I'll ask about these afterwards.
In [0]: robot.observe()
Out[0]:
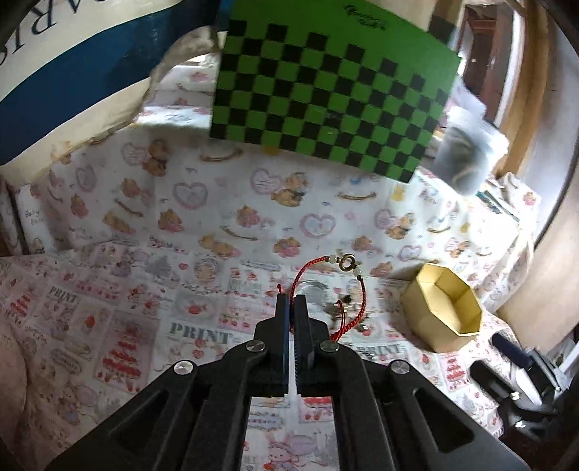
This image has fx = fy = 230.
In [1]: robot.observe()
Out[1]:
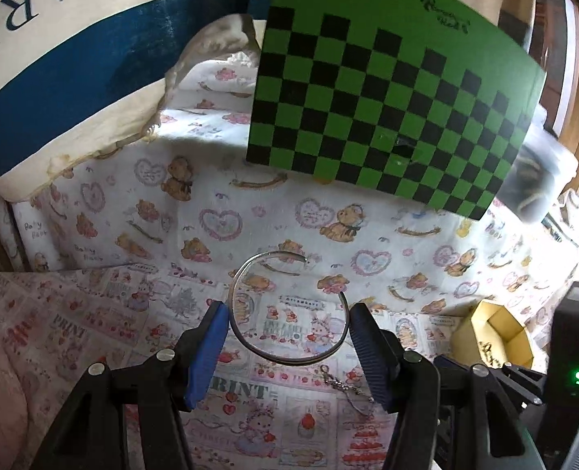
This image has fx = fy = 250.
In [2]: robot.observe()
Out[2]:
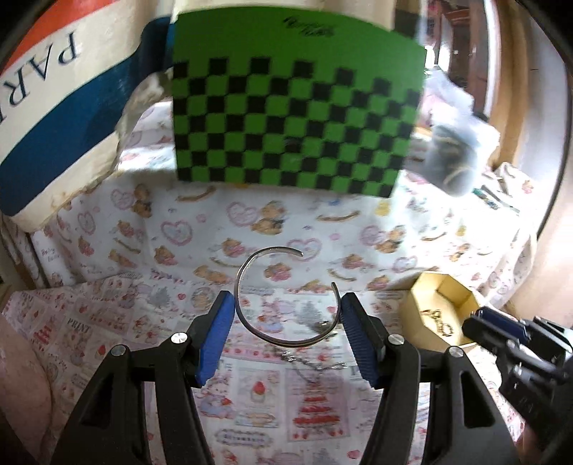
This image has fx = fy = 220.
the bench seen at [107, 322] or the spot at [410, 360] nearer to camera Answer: the spot at [410, 360]
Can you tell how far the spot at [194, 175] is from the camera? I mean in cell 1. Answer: 17.1 cm
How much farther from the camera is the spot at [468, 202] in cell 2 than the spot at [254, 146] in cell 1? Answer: 7.1 cm
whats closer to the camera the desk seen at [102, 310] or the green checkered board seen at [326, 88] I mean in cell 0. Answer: the green checkered board
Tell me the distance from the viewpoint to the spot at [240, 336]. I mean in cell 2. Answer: 19.9 cm
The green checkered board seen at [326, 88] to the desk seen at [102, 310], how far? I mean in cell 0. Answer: 26.7 cm
